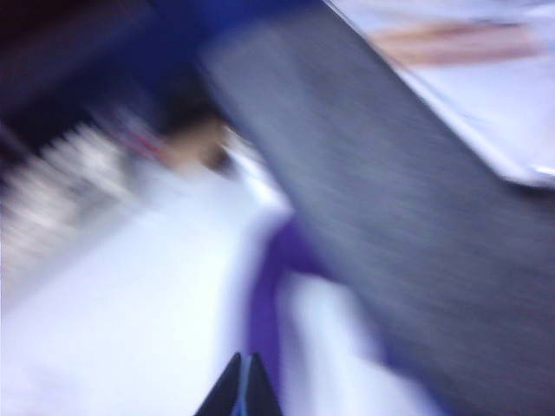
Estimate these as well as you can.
### what is distance of the surface at (x=246, y=107) to the camera
Report lengths in inches.
12.2 inches

### How far into the scene is the surface at (x=6, y=319), counting from the camera (inches)?
18.1 inches

### What's the distance from my viewpoint to the surface at (x=457, y=50) (inches)?
9.8 inches

### How far is the surface at (x=246, y=107) located from the surface at (x=369, y=261) (inches)?
7.4 inches

### need distance the surface at (x=457, y=50) to the surface at (x=67, y=159)
Report lengths in inches.
20.9 inches

### Depth of the surface at (x=369, y=261) from the viewer (inches)?
6.6 inches

### Distance of the surface at (x=153, y=104) from the lens (inches)?
22.3 inches

### Where along the depth axis is the surface at (x=44, y=126), counting from the camera (inches)?
23.6 inches

